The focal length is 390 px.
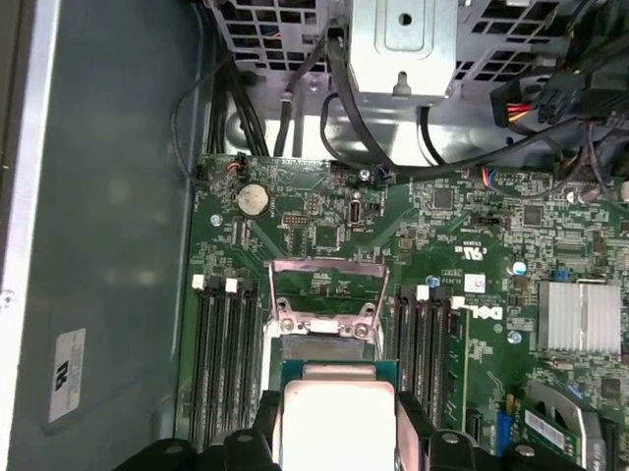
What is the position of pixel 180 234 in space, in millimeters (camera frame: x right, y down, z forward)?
(-84, -4, 243)

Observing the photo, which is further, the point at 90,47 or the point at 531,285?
the point at 531,285

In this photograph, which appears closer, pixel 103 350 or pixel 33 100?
pixel 33 100

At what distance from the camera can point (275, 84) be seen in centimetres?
27.6

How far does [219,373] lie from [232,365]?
1.0 centimetres

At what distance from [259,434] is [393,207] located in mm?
179

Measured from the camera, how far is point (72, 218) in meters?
0.132

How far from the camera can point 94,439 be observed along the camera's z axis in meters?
0.161

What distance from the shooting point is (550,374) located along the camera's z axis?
24.2 centimetres

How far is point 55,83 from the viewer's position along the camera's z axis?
0.368 ft

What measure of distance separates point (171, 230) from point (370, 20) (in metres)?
0.154

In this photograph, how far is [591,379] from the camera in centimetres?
24.1

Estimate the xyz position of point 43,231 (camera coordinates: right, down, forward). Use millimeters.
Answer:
(-84, -3, 119)

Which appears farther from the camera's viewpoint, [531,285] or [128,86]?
[531,285]

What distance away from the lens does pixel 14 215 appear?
0.104 meters

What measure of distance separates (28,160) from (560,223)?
27.8 cm

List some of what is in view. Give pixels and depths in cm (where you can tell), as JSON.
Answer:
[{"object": "cpu cover", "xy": [324, 266]}, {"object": "green motherboard", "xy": [472, 226], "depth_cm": 25.0}]

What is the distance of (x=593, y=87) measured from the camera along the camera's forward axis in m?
0.179
